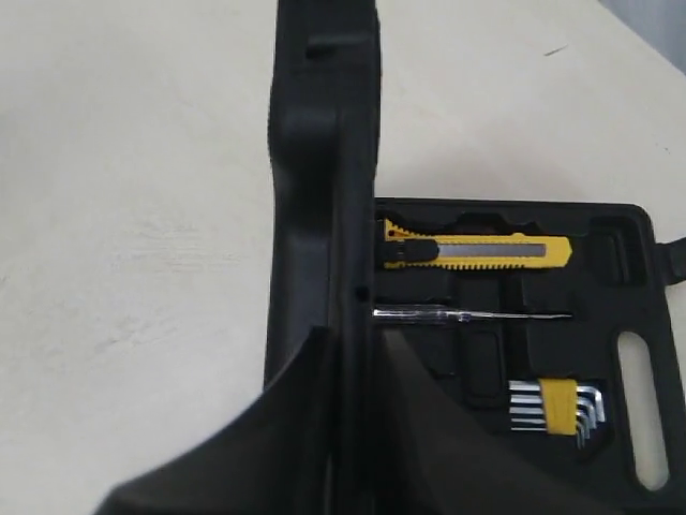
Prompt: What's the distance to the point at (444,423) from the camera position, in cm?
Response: Around 7.9 cm.

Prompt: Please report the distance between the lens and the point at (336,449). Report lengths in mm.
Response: Around 104 mm.

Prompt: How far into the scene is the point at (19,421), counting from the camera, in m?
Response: Around 0.343 m.

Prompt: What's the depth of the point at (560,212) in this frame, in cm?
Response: Around 36.3 cm.

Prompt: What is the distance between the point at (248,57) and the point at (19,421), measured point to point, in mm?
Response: Around 316 mm.

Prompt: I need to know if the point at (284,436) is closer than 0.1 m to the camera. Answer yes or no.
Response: Yes.

